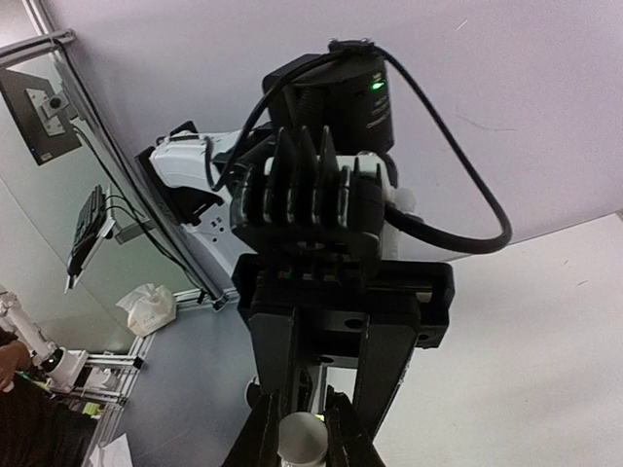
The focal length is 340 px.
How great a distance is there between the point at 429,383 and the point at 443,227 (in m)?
0.316

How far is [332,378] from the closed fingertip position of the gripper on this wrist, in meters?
0.517

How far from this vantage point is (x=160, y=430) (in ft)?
1.937

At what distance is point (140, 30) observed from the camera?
47.7 cm

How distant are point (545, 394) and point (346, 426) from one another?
504 millimetres

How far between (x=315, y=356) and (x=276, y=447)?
87 millimetres

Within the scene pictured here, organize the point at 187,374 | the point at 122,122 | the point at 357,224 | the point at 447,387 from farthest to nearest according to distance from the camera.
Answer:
the point at 187,374 → the point at 122,122 → the point at 447,387 → the point at 357,224

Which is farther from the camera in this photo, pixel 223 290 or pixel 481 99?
pixel 223 290

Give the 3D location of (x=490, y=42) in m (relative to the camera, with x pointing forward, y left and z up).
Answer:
(0.427, -0.302, 0.313)

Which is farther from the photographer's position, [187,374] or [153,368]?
[153,368]

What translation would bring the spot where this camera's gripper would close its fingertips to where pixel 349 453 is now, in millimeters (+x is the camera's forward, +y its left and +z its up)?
(-32, -8, 3)

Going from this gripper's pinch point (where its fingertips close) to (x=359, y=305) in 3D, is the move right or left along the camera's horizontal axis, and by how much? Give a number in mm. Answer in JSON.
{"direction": "right", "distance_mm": 20}

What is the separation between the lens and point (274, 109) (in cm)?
17.5

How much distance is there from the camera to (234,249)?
19.41 inches

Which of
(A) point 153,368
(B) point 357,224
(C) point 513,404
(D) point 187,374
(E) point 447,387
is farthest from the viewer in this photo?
(A) point 153,368

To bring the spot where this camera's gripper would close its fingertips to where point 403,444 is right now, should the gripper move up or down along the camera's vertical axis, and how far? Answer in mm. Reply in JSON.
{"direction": "down", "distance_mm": 264}

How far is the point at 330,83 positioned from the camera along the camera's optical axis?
5.54 inches

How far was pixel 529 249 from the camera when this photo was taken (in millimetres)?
598

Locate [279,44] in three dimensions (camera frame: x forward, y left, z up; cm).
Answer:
(48.4, 4.0, 30.9)

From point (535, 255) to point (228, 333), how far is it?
709 millimetres

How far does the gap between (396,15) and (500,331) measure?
1.801 ft

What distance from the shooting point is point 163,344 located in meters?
0.816

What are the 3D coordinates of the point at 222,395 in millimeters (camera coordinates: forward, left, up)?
(620, 168, -330)

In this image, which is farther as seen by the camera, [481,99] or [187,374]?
[187,374]

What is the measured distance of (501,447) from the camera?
0.351 m

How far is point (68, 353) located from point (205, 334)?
0.505 m

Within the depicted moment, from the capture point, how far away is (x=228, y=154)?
0.940 ft
